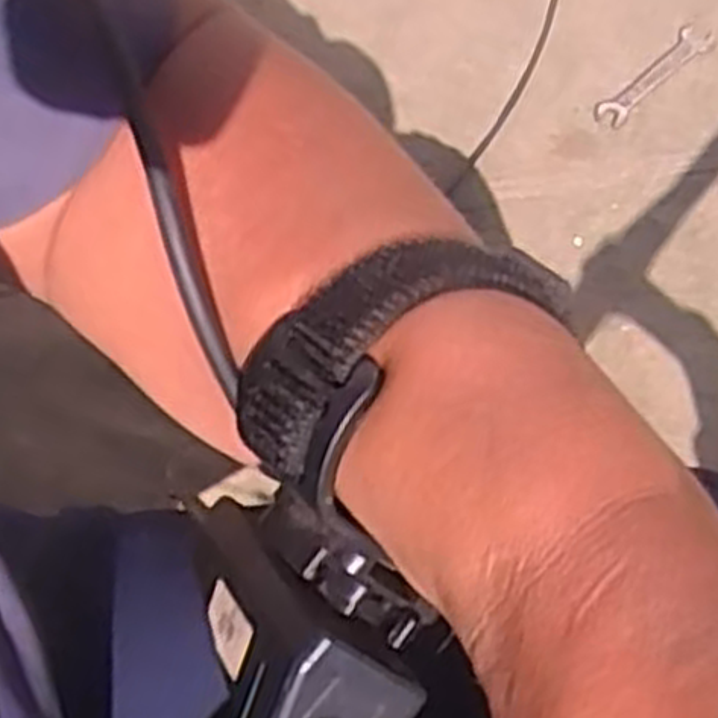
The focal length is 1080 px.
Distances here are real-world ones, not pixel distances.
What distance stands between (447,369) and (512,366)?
0.040 feet

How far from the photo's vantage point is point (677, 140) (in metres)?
0.948

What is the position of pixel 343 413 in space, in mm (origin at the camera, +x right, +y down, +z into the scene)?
(-2, 11, 216)

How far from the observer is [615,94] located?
0.986 meters

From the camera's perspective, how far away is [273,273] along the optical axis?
24.1 centimetres

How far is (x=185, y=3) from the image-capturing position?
0.291 metres

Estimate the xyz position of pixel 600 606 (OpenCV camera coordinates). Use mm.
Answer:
(36, 37, 157)

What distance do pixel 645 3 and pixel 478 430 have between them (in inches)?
37.93

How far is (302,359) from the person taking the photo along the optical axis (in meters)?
0.224

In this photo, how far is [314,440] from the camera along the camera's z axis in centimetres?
21.8

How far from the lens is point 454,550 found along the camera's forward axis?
0.185m

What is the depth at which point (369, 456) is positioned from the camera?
0.208 meters

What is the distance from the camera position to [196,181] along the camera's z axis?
0.258m

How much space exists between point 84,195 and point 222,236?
0.053 metres

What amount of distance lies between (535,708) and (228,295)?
0.402ft

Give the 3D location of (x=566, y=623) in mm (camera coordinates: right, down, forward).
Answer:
(31, 39, 159)
